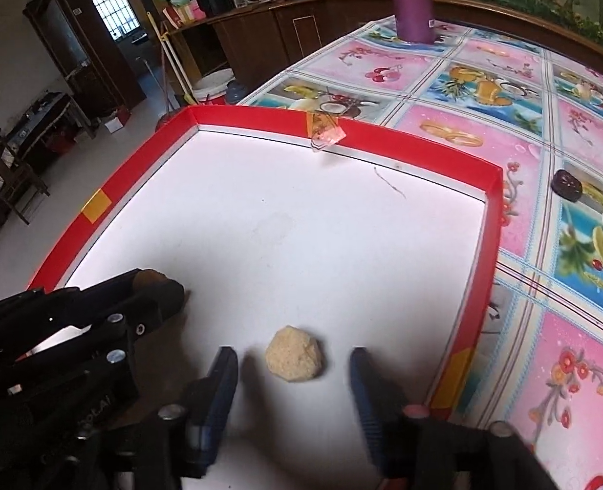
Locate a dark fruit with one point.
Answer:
[565,184]

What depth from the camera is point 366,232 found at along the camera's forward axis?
163 mm

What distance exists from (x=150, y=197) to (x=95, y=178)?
2414mm

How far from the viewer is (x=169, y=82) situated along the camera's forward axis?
1781 mm

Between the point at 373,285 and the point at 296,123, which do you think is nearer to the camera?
the point at 373,285

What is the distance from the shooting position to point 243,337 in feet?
0.45

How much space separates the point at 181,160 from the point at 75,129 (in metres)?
4.15

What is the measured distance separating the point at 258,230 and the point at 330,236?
43mm

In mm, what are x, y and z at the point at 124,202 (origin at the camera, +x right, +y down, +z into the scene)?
(-147, -39, 219)

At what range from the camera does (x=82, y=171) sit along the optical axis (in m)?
2.21

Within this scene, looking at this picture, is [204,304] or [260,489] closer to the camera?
[260,489]

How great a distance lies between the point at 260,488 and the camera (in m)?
0.10

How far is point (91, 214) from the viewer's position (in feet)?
0.65

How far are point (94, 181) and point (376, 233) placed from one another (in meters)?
2.54

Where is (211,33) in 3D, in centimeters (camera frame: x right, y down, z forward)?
(-57.9, -144.4, 159.9)

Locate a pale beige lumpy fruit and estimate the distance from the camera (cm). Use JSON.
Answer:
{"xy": [295, 359], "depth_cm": 11.3}

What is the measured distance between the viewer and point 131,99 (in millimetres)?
2817

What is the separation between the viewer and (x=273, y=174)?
204mm
